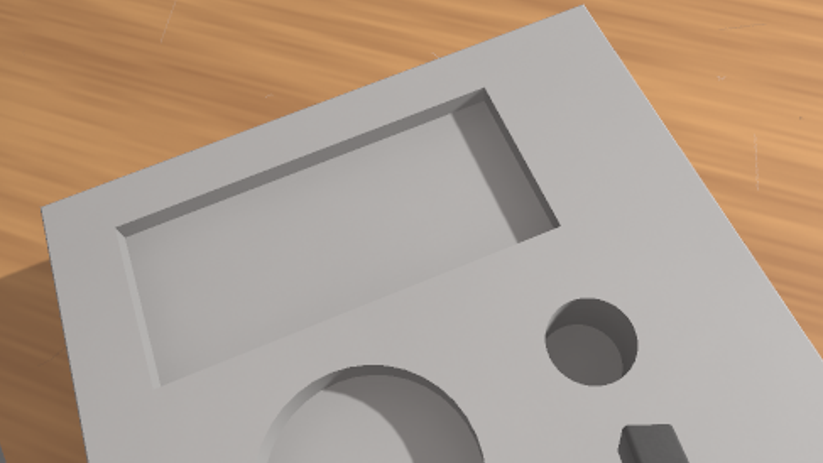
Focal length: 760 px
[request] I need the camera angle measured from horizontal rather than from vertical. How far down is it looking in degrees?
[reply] 65
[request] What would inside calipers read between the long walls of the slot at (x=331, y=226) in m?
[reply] 0.044
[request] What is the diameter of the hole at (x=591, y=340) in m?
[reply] 0.020
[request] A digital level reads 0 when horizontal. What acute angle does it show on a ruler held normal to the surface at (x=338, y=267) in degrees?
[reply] 90
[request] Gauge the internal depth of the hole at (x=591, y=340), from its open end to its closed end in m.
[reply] 0.019
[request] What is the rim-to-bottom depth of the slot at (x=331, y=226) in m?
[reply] 0.006
